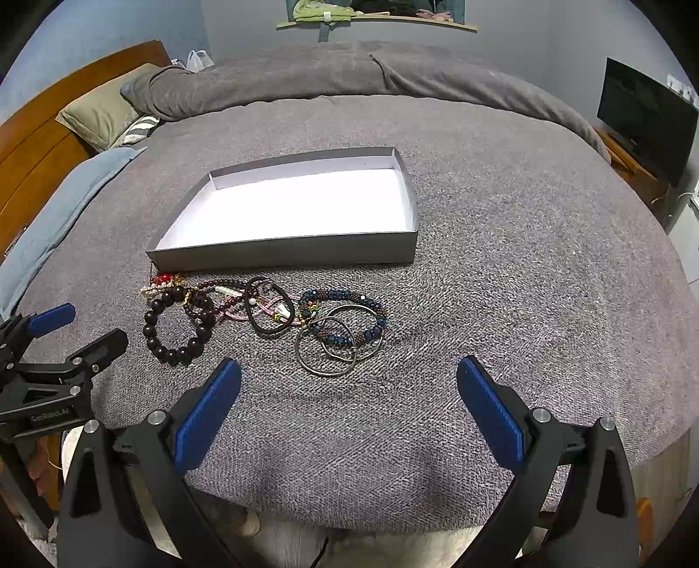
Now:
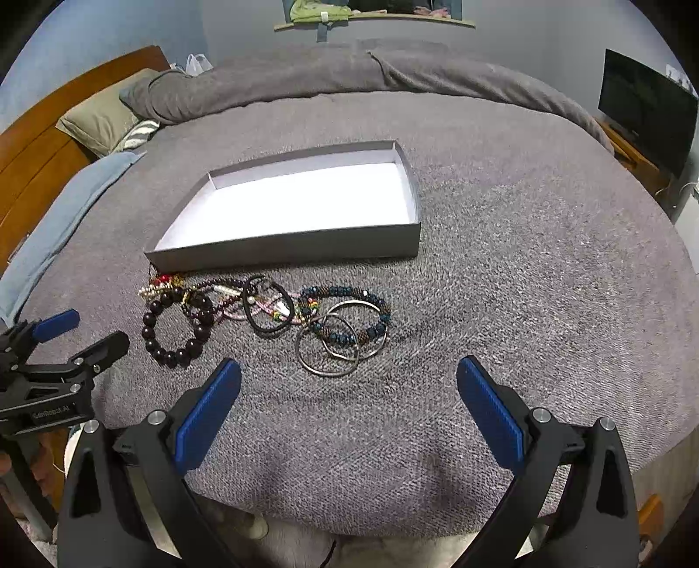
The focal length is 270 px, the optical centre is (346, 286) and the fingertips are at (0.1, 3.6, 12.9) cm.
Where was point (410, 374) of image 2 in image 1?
[404, 375]
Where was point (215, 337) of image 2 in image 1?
[217, 336]
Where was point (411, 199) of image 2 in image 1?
[409, 207]
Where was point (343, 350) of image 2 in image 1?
[341, 351]
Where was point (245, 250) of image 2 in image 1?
[246, 252]
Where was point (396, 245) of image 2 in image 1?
[393, 251]
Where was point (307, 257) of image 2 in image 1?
[307, 261]
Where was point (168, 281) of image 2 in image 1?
[170, 280]
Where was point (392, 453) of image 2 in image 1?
[386, 450]
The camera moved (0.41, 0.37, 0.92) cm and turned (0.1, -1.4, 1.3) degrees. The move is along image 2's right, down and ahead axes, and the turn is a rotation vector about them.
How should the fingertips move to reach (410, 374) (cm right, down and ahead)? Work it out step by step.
In image 1: (404, 375)
Lens distortion: small
Without the rotation = (404, 375) rotated by (-0.1, 1.4, -1.3) degrees = (413, 375)
Disparity in x = 413 - 410 = 3 px, too small to triangulate
Depth by eye: about 18.1 cm
Right of the camera: about 4.6 cm
Down from the camera: about 6.2 cm
Offset = (right, down, depth) - fingertips = (4.6, 6.2, 18.1) - (0.1, 3.6, 12.9) = (4.5, 2.6, 5.2) cm
Between the fingers? no
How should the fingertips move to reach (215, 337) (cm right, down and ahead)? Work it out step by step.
In image 1: (217, 336)
Lens distortion: large, but it has little effect on this depth
Without the rotation = (217, 336) rotated by (-0.1, 1.4, -1.3) degrees = (226, 339)
Disparity in x = 226 - 215 = 11 px
Pixels from centre = 226 - 346 = -120 px
Depth = (focal length * move right - pixels from centre * move ahead) / disparity = (270 * 0.41 - (-120) * 0.92) / 11 = (110.7 - (-110.4)) / 11 = 221.1 / 11 = 20.1 cm
Right of the camera: about -10.8 cm
Down from the camera: about 4.1 cm
Offset = (right, down, depth) - fingertips = (-10.8, 4.1, 20.1) - (0.1, 3.6, 12.9) = (-10.9, 0.5, 7.2) cm
Between the fingers? no
